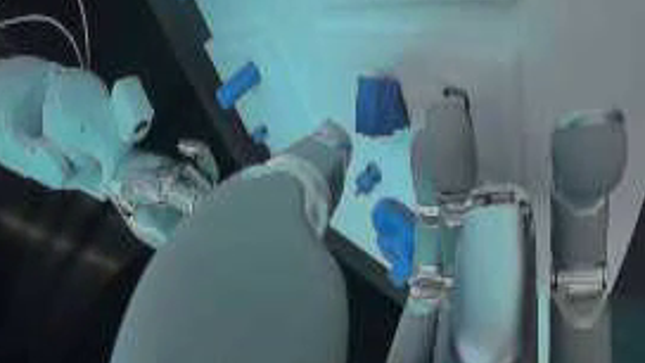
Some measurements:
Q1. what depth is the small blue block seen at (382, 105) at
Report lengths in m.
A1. The depth is 0.147 m.

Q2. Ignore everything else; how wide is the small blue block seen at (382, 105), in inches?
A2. Maybe 1.0 in.

